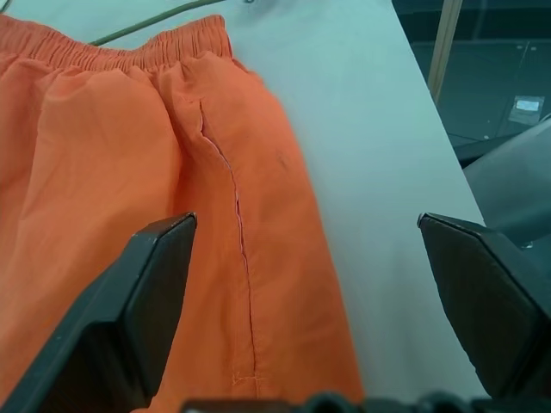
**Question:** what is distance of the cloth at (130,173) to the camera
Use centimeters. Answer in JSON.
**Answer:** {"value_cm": 14.6}

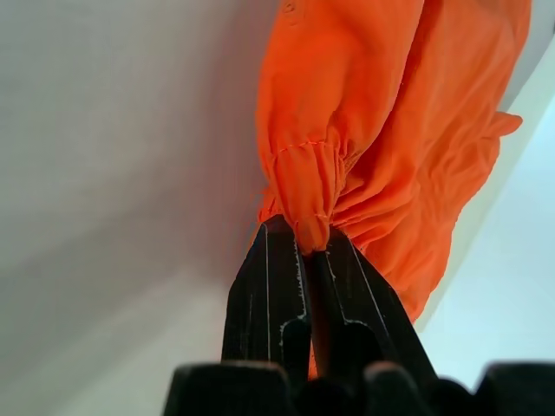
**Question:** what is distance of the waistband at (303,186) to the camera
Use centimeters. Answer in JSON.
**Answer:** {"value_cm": 7.7}

